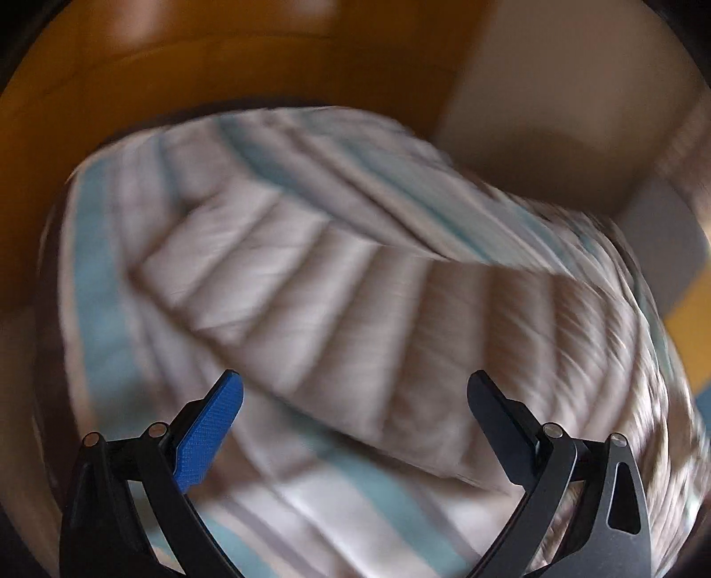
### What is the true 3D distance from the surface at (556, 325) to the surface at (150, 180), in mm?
~389 mm

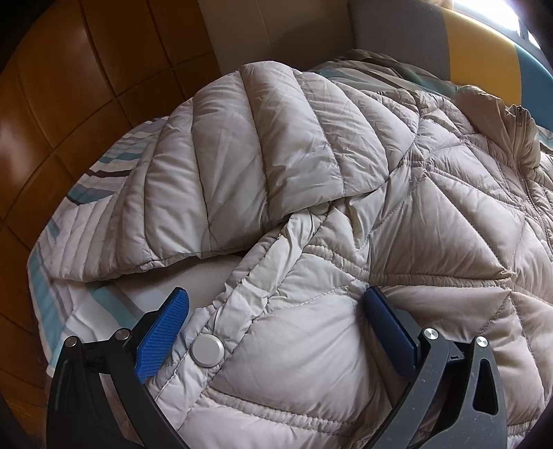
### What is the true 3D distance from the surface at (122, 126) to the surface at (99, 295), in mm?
~1012 mm

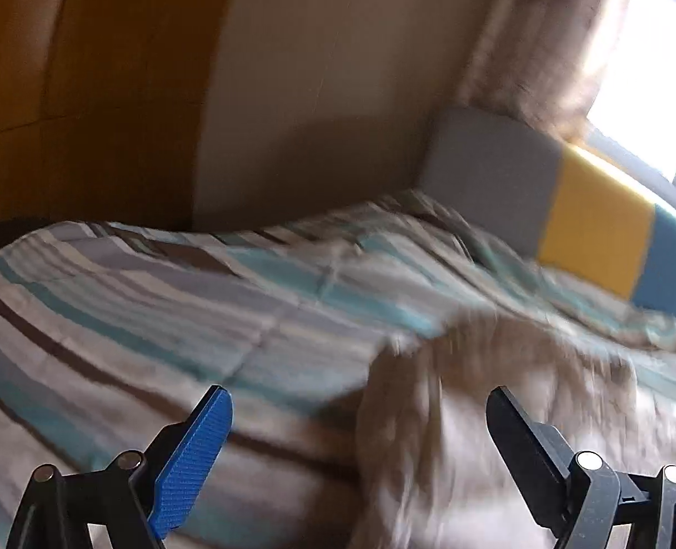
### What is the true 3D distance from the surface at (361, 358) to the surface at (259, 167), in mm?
~1220 mm

